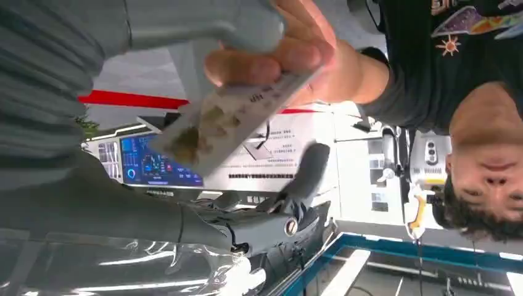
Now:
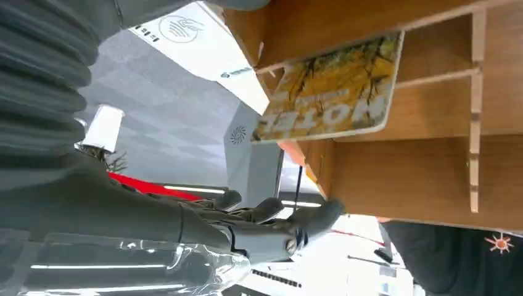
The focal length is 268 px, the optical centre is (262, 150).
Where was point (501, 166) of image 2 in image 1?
out of view
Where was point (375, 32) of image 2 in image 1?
out of view
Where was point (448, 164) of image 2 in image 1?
out of view
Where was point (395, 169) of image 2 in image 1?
out of view
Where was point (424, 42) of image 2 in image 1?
out of view
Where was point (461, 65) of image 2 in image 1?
out of view
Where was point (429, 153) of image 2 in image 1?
out of view
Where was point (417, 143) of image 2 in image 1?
out of view
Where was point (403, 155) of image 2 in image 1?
out of view
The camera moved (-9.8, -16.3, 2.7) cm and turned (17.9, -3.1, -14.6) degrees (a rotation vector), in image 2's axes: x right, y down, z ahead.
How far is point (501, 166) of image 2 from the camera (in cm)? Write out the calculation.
Match in image 1: out of view, so can't triangulate
Depth by eye ≈ 16.5 cm
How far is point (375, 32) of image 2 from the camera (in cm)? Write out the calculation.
Match in image 1: out of view, so can't triangulate
Depth by eye ≈ 10.6 cm
